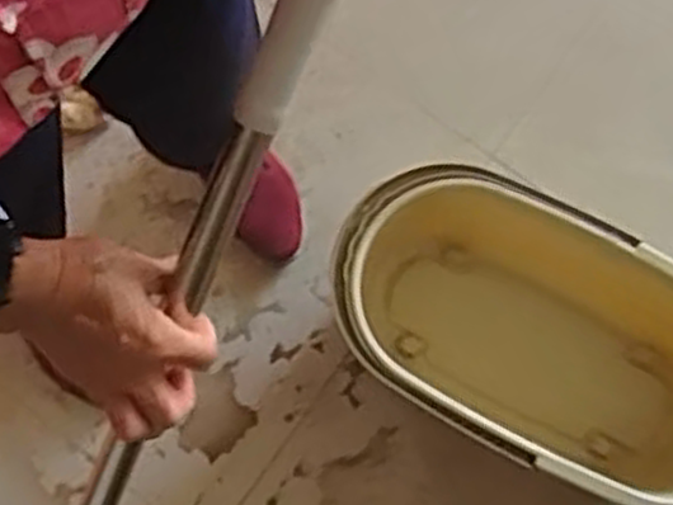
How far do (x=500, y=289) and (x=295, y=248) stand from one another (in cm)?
26.9

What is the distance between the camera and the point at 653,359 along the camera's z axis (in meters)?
1.234

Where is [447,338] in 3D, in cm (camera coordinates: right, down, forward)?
(14.0, 10.7, 124.0)

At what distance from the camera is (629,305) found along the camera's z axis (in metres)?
1.103

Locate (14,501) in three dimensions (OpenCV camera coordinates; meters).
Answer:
(-0.390, 0.302, 1.208)

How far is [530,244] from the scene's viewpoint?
1.147 m

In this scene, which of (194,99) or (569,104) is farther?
(569,104)

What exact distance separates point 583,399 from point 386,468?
26.0cm

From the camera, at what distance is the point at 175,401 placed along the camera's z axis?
0.602 m

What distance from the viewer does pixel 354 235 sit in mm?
1051

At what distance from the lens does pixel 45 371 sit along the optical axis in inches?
48.52

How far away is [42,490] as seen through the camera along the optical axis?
121.7cm

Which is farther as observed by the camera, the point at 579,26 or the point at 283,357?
the point at 579,26

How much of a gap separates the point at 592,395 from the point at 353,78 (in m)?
0.513

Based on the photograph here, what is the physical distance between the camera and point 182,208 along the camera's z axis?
1279 millimetres

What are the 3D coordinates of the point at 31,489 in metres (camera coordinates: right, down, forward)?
(-0.373, 0.289, 1.215)

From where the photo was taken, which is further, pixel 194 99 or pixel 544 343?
pixel 544 343

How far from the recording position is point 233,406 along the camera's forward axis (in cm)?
123.4

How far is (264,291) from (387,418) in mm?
220

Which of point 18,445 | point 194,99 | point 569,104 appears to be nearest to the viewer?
point 194,99

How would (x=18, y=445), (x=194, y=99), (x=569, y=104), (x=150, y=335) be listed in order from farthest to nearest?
1. (x=569, y=104)
2. (x=18, y=445)
3. (x=194, y=99)
4. (x=150, y=335)

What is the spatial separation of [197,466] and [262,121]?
76.7cm

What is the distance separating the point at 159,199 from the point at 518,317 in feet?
1.601
